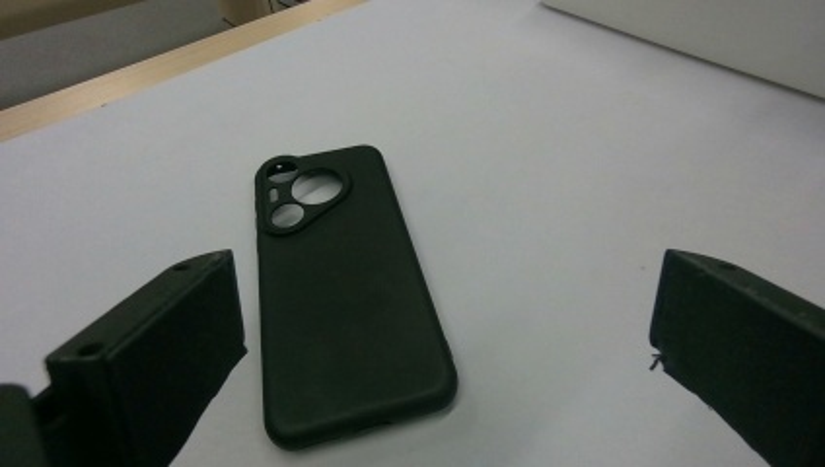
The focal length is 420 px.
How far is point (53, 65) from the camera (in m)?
1.58
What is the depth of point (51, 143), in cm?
27.1
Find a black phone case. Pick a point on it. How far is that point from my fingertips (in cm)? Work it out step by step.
Where the fingertips would meet: pixel (448, 261), depth ≈ 11.4 cm
Black phone case: pixel (358, 370), depth ≈ 16.8 cm
Forward = object depth − fingertip depth = 16.8 − 11.4 = 5.4 cm
Right of the fingertips ≈ -3.1 cm
Down from the fingertips ≈ 4.7 cm
Distance = √(forward² + right² + down²) = √(5.4² + (-3.1)² + 4.7²) = 7.8 cm
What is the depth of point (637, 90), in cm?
31.6
